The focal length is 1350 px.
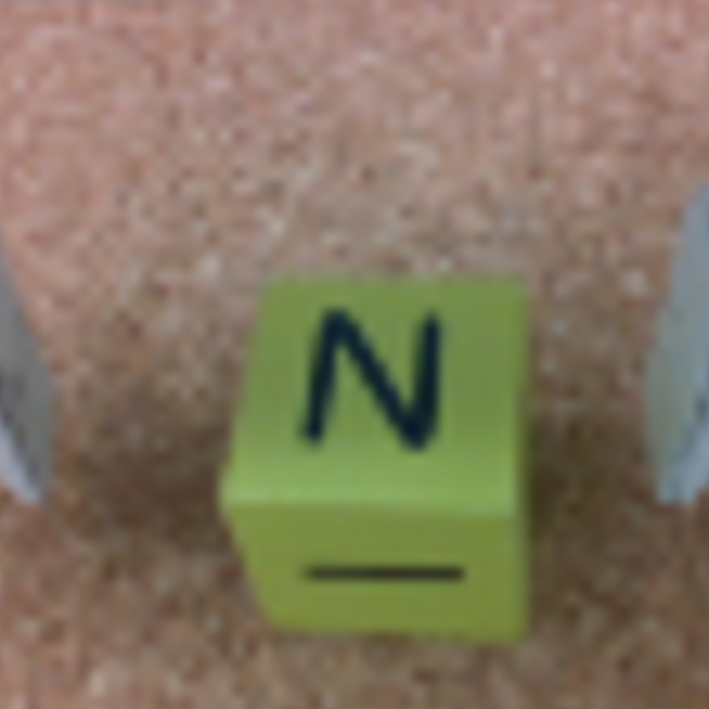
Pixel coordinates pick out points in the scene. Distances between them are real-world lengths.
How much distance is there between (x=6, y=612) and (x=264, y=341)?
0.057m

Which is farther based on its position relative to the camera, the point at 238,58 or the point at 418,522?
the point at 238,58

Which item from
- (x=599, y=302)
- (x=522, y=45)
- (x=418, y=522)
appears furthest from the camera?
(x=522, y=45)

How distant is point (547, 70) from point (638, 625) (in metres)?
0.108

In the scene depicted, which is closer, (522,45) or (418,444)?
(418,444)

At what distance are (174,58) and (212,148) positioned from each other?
0.026 meters

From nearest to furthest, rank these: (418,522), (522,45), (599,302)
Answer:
(418,522) < (599,302) < (522,45)

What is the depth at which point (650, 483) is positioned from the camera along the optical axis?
0.187 meters

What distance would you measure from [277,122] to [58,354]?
0.059 meters

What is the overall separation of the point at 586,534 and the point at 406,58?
0.339ft

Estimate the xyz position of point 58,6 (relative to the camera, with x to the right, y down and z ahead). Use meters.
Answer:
(-0.057, -0.067, 0.269)

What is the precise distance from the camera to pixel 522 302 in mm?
169

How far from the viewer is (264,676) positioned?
178 millimetres

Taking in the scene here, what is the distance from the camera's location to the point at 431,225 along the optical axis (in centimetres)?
22.3

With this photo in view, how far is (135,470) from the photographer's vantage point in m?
0.201

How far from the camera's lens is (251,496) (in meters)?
0.157

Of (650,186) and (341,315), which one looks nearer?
(341,315)

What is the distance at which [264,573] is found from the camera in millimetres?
169

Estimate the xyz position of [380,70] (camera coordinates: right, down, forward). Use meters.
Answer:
(0.005, -0.051, 0.246)

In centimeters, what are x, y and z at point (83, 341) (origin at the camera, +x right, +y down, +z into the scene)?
(-4.3, -0.2, 21.8)

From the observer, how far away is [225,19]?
0.855 ft

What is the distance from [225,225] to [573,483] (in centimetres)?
7.7

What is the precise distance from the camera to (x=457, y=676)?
174 millimetres
